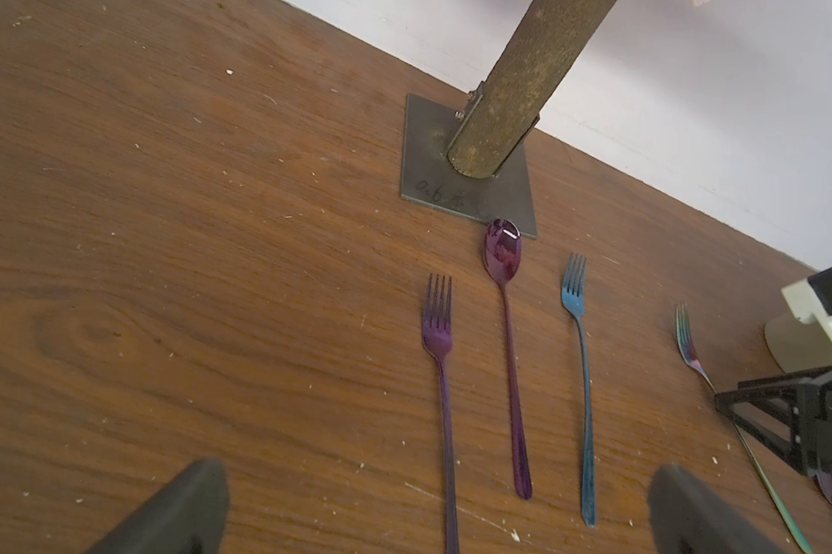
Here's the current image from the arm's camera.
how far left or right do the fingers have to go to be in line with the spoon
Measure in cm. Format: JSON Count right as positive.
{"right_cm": 7}

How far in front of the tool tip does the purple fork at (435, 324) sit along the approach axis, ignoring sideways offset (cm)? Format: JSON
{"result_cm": 22}

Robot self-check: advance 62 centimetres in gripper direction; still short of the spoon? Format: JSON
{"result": false}

